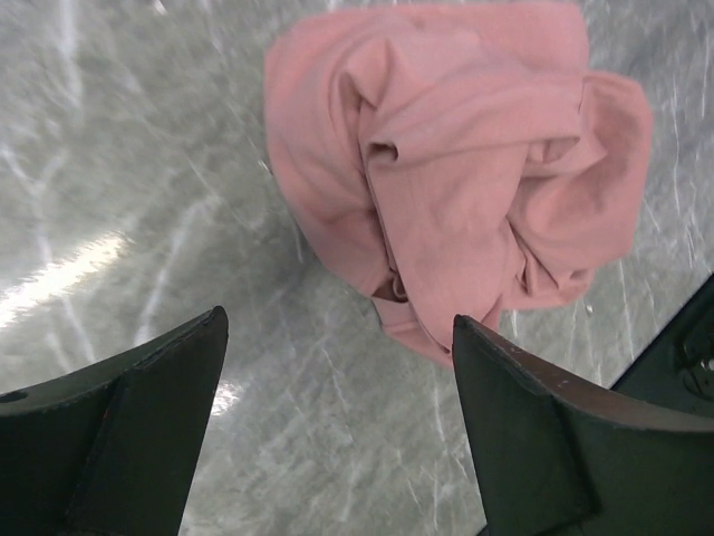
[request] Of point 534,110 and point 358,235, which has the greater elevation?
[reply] Point 534,110.
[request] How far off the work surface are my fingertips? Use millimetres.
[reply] 126mm.
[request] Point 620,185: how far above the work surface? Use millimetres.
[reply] 91mm.
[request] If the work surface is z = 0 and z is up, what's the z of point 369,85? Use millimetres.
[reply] 71mm.
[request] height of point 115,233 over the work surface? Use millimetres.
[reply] 0mm.
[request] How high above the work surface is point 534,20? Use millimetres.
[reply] 33mm.
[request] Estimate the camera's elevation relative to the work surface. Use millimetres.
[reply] 266mm.
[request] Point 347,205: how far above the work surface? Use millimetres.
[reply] 34mm.
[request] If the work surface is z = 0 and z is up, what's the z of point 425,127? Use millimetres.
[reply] 95mm.
